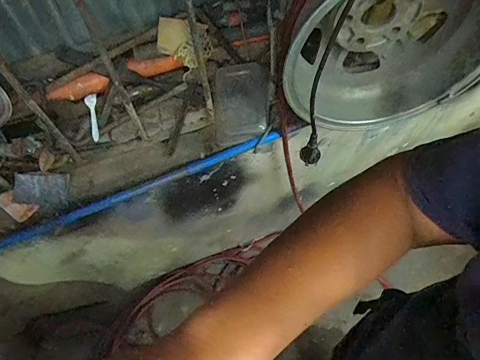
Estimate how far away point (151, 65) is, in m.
0.892
